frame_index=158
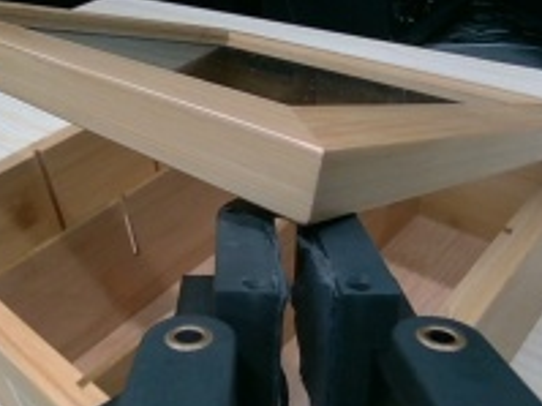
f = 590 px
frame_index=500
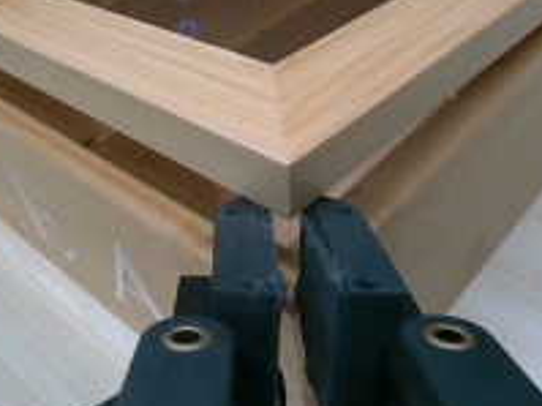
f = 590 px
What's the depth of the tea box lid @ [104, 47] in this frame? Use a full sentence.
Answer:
The tea box lid @ [104, 47] lies at roughly 0.134 meters from the camera.
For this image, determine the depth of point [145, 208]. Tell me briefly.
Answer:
Point [145, 208] has a depth from the camera of 0.133 meters.
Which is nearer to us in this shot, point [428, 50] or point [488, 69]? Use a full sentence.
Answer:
Between point [488, 69] and point [428, 50], the nearer to the camera turns out to be point [428, 50].
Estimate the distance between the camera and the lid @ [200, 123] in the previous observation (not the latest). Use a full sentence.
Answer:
Seen from the camera, the lid @ [200, 123] in the previous observation (not the latest) lies at a depth of 0.096 meters.
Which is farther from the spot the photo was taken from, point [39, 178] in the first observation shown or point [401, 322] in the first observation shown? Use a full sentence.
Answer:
From the camera's viewpoint, the farther of point [39, 178] in the first observation shown and point [401, 322] in the first observation shown is point [39, 178] in the first observation shown.
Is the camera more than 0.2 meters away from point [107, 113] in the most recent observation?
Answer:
no
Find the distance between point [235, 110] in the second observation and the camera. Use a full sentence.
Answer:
Measured from the camera, point [235, 110] in the second observation is 0.097 meters away.
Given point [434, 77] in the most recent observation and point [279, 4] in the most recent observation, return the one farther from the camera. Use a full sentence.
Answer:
Of the two, point [434, 77] in the most recent observation and point [279, 4] in the most recent observation, the farther is point [279, 4] in the most recent observation.
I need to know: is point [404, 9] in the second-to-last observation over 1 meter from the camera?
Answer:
yes
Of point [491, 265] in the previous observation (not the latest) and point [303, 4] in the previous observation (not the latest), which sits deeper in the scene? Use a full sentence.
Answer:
Comparing point [491, 265] in the previous observation (not the latest) with point [303, 4] in the previous observation (not the latest), the object at greater depth is point [303, 4] in the previous observation (not the latest).
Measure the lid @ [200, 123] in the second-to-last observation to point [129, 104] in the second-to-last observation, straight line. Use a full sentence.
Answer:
In the real scene, the lid @ [200, 123] in the second-to-last observation and point [129, 104] in the second-to-last observation are separated by 0.023 meters, point to point.
